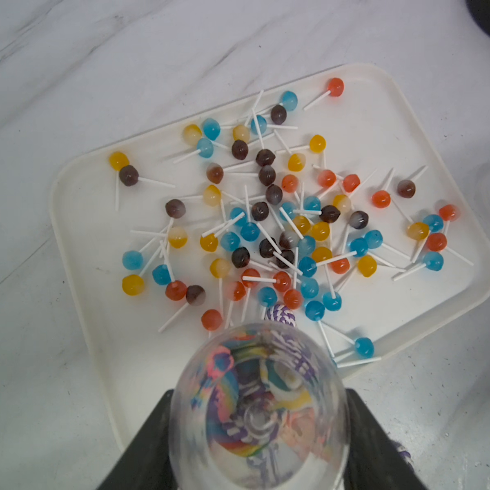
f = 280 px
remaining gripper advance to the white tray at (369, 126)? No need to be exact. 20 cm
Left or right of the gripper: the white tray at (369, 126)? right
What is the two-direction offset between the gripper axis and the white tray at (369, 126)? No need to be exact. right by 10 cm, up by 7 cm
